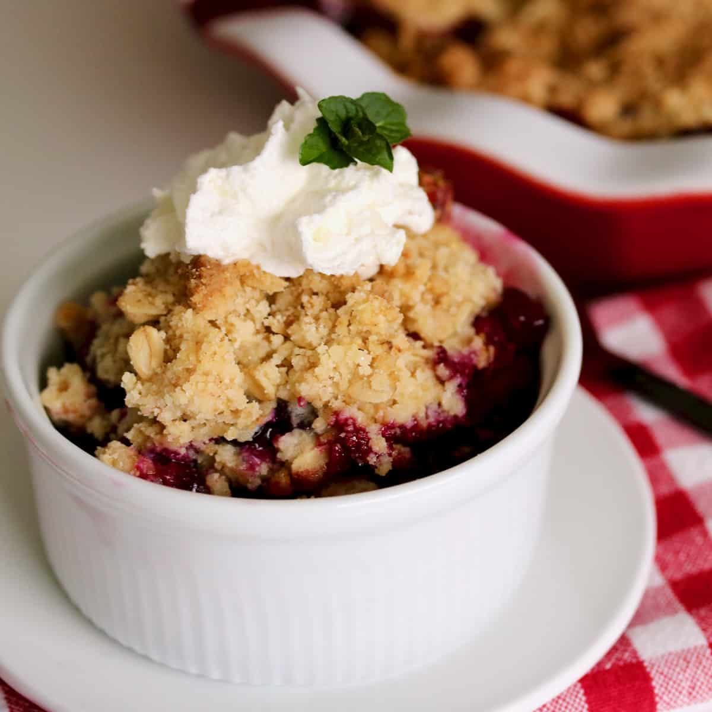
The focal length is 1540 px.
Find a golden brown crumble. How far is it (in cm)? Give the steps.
Pixel: (270, 359)
Endpoints: (45, 398), (498, 298)
Apparent span = sqrt((498 - 45)**2 + (398 - 298)**2) = 464 px
True span ~ 7.1 cm
Distance = focal length * true span / apparent span = 1540 * 7.1 / 464 = 23.6 cm
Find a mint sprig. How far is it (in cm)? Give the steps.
Pixel: (356, 132)
Endpoints: (299, 150), (404, 116)
Apparent span = sqrt((404 - 299)**2 + (150 - 116)**2) = 110 px
True span ~ 1.7 cm
Distance = focal length * true span / apparent span = 1540 * 1.7 / 110 = 23.8 cm
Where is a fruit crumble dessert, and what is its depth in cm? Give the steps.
Pixel: (298, 324)
Endpoints: (48, 374), (533, 299)
Apparent span = sqrt((533 - 48)**2 + (374 - 299)**2) = 491 px
True span ~ 7.6 cm
Distance = focal length * true span / apparent span = 1540 * 7.6 / 491 = 23.8 cm
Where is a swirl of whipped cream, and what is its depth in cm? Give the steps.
Pixel: (288, 205)
Endpoints: (156, 203), (431, 207)
Apparent span = sqrt((431 - 156)**2 + (207 - 203)**2) = 275 px
True span ~ 4.3 cm
Distance = focal length * true span / apparent span = 1540 * 4.3 / 275 = 24.1 cm
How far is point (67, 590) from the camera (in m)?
0.246
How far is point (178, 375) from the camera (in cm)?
22.8
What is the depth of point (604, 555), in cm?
25.9
